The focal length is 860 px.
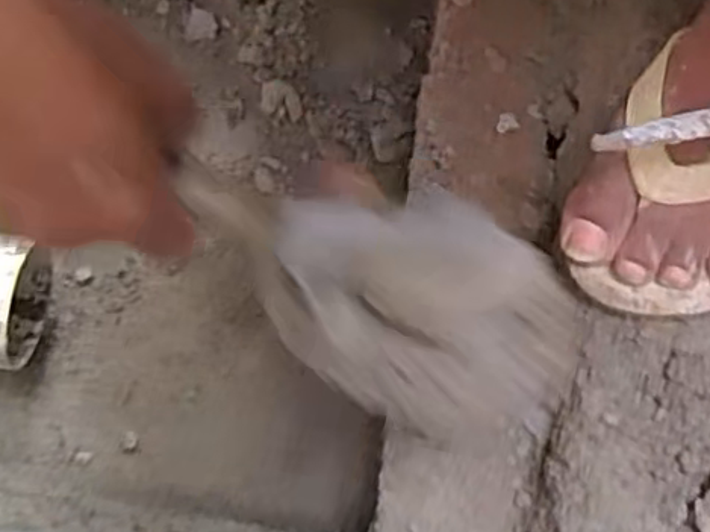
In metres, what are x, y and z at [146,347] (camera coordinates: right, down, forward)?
(-0.155, 0.059, 0.642)

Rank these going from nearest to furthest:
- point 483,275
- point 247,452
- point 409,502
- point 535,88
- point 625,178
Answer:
point 483,275
point 625,178
point 409,502
point 535,88
point 247,452

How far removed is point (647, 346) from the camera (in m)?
0.420

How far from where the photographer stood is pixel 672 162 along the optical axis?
0.388 m

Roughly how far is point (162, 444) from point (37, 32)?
41.9 centimetres

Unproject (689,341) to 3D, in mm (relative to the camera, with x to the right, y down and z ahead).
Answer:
(158, 34, 419)

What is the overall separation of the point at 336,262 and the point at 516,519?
0.647 feet

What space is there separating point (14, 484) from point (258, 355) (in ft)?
0.650

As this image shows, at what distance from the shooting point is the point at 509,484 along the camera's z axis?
46.9 cm

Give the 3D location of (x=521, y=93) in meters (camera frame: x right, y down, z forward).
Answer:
(0.101, -0.105, 0.513)

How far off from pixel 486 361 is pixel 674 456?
13.0cm

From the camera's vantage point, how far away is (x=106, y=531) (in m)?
0.484

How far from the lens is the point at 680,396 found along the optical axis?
16.10 inches

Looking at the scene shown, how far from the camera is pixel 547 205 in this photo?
1.638 ft

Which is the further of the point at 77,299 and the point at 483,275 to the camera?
the point at 77,299

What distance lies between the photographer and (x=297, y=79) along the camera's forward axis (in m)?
0.691

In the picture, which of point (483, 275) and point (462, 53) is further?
point (462, 53)

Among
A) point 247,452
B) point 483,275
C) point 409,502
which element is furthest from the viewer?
point 247,452

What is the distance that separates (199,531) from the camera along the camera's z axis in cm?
49.6

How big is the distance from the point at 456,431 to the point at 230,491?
0.731 ft

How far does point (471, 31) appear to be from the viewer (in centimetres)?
51.9

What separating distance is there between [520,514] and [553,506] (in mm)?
41

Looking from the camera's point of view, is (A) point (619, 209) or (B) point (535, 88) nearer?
(A) point (619, 209)
